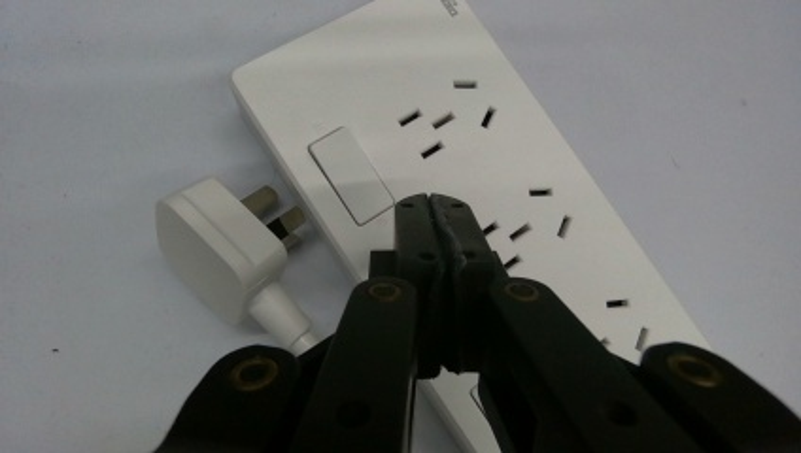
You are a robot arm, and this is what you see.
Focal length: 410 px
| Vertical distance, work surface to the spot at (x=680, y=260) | 0.0 centimetres |
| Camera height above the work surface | 14.8 centimetres |
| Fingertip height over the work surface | 3.8 centimetres |
